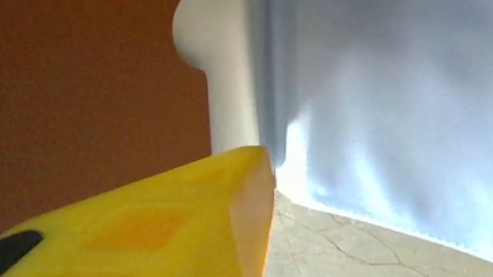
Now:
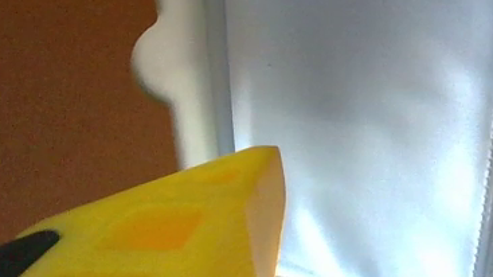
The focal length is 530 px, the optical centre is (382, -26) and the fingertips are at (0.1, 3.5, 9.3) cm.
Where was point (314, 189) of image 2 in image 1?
[368, 126]
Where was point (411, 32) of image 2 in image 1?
out of view
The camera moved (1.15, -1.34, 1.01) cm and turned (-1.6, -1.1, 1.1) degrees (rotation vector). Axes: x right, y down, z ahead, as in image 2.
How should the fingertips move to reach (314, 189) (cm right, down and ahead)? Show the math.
In image 1: (368, 126)
Lens distortion: small
Corrected for the turn = (368, 126) rotated by (1.6, 1.1, -1.1) degrees = (381, 110)
Shift in y = 110 - 189 = -79 px
Pixels from centre = 110 - (-26) = 136 px
Depth = (focal length × move down - pixels from centre × move ahead) / shift = (530 × (-1.34) - 136 × 1.01) / (-79) = (-710.2 - 137.36) / (-79) = -847.56 / (-79) = 10.7 cm
Right of the camera = (x - centre x) × depth / focal length = (314 - 382) × 10.7 / 530 = -1.4 cm
Down from the camera = (y - centre y) × depth / focal length = (189 - (-26)) × 10.7 / 530 = 4.3 cm
Offset = (right, down, depth) - fingertips = (-1.4, 4.3, 10.7) - (0.1, 3.5, 9.3) = (-1.5, 0.8, 1.4) cm
Would the fingertips close on that exact spot? maybe
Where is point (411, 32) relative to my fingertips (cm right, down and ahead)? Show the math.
In image 1: out of view, so can't triangulate
Depth by eye ≈ 9.3 cm
Right of the camera = (x - centre x) × depth / focal length = (411 - 382) × 9.3 / 530 = 0.5 cm
Down from the camera = (y - centre y) × depth / focal length = (32 - (-26)) × 9.3 / 530 = 1.0 cm
Offset = (right, down, depth) - fingertips = (0.5, 1.0, 9.3) - (0.1, 3.5, 9.3) = (0.4, -2.5, 0.0) cm
Would the fingertips close on that exact spot? no
